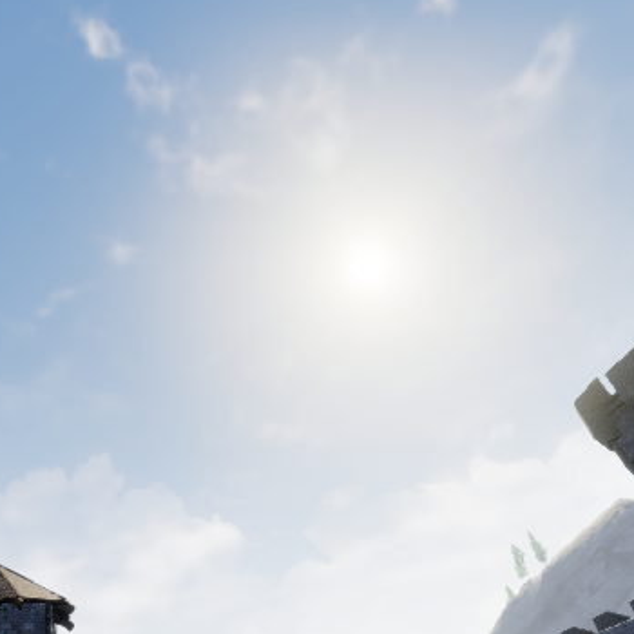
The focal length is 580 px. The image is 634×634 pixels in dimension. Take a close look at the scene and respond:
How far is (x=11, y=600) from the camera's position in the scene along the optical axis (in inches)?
814

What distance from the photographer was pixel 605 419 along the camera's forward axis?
2255cm

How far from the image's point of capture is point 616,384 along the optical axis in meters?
21.6

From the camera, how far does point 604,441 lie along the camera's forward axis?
22610mm

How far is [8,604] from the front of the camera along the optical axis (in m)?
20.8
